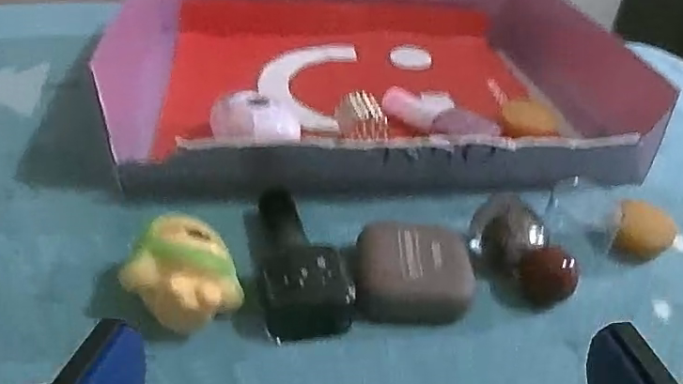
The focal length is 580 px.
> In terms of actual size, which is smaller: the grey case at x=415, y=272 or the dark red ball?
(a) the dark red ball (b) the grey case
a
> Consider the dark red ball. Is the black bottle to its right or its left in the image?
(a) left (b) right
a
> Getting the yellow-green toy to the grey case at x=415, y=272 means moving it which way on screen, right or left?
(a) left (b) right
b
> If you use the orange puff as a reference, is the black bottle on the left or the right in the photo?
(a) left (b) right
a
